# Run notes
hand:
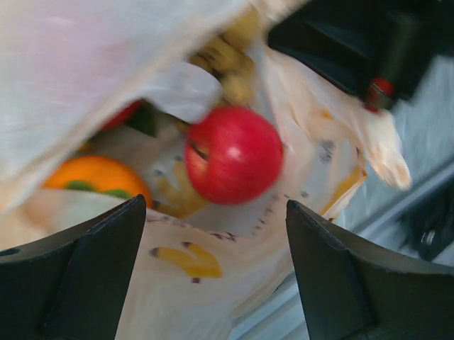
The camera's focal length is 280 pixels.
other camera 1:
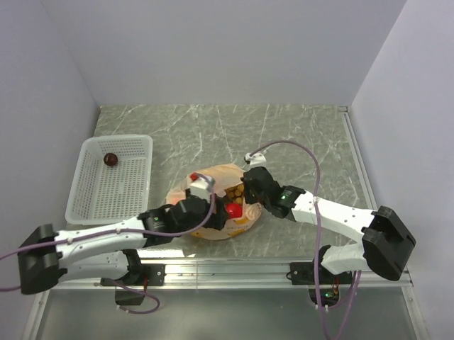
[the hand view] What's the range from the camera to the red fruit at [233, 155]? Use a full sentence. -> The red fruit at [233, 155] has a depth from the camera of 0.198 m.
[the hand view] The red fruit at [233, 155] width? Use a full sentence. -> To grasp the red fruit at [233, 155], the gripper must open about 0.077 m.
